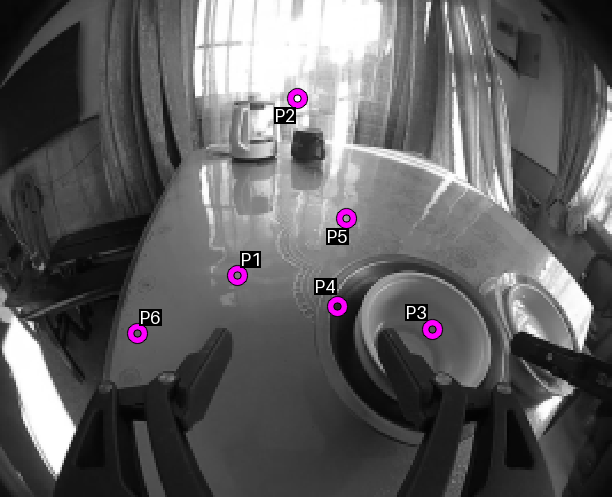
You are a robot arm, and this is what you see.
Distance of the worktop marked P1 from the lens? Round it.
10 in.

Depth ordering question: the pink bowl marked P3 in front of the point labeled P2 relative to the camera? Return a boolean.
True

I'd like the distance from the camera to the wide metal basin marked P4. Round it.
7 in.

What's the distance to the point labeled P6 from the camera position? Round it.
7 in.

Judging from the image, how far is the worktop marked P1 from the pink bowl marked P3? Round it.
8 in.

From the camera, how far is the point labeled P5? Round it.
15 in.

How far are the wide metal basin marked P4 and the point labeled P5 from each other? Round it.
9 in.

